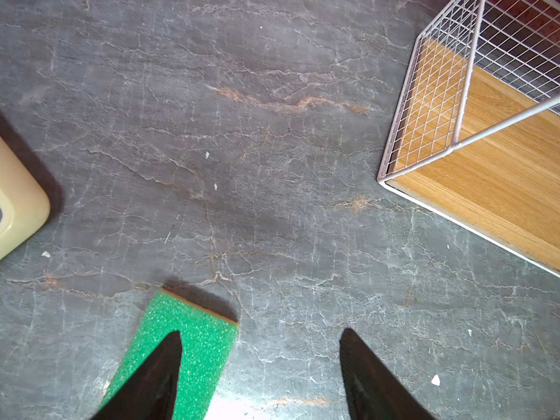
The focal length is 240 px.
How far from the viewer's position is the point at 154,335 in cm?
16.0

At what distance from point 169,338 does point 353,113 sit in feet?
0.85

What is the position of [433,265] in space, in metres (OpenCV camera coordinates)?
(0.157, 0.053, 0.259)

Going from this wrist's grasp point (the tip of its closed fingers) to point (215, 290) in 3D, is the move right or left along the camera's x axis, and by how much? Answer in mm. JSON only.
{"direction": "left", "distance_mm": 47}

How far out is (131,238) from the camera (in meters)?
0.18

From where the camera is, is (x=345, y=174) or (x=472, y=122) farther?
(x=472, y=122)

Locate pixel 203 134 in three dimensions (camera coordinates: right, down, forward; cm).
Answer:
(-7.3, -6.6, 21.7)

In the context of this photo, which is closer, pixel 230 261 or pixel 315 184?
pixel 230 261

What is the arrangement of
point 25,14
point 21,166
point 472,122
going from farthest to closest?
point 472,122, point 25,14, point 21,166

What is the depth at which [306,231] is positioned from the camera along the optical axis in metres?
0.23

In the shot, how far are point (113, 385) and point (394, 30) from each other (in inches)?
17.03

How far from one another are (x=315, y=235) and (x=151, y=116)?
0.600ft

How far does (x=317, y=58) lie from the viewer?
267mm

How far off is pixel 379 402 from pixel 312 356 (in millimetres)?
157

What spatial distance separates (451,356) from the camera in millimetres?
245

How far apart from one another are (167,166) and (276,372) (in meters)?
0.19

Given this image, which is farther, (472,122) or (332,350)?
(472,122)

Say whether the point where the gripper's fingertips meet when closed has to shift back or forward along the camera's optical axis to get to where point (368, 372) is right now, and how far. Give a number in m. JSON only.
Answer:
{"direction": "back", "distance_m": 0.020}

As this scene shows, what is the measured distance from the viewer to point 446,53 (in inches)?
11.80

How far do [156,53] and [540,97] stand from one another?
0.48m

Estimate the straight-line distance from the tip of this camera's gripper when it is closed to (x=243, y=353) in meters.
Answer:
0.12

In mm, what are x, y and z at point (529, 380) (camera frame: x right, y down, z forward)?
(251, 162, 264)

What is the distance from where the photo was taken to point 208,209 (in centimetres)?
20.6

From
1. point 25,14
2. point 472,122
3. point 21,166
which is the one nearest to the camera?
point 21,166

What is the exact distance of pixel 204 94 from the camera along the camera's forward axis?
22.4cm

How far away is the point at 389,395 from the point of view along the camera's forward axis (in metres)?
0.07

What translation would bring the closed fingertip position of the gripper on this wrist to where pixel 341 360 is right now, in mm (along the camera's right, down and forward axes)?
(33, 5, 2)
